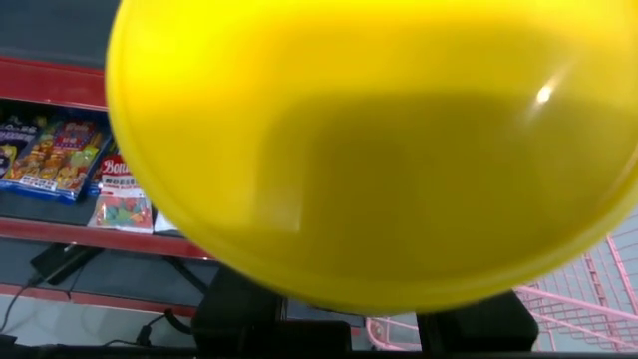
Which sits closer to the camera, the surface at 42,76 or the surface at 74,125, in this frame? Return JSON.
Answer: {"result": "surface at 42,76"}
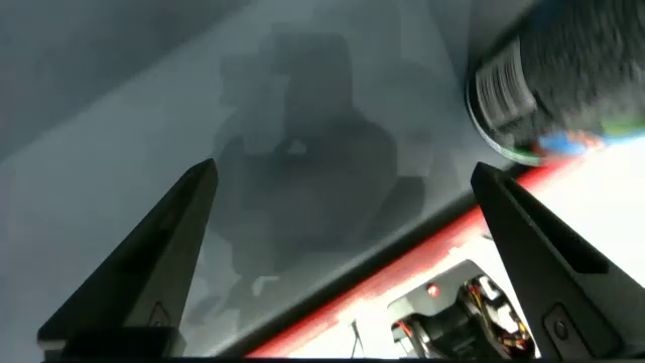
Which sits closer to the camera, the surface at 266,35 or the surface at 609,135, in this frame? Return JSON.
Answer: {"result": "surface at 609,135"}
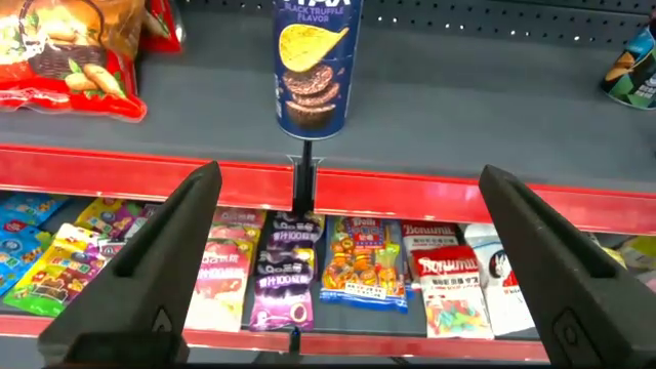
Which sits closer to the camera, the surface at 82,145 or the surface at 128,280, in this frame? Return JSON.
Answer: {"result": "surface at 128,280"}
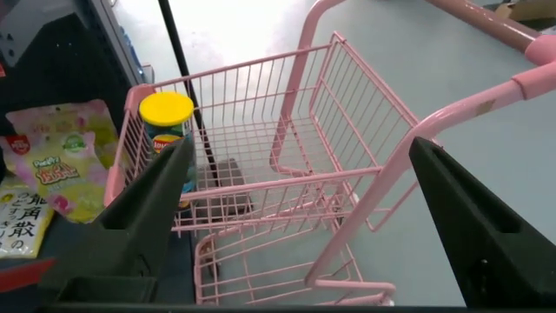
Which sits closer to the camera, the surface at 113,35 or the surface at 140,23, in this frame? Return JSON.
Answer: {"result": "surface at 113,35"}
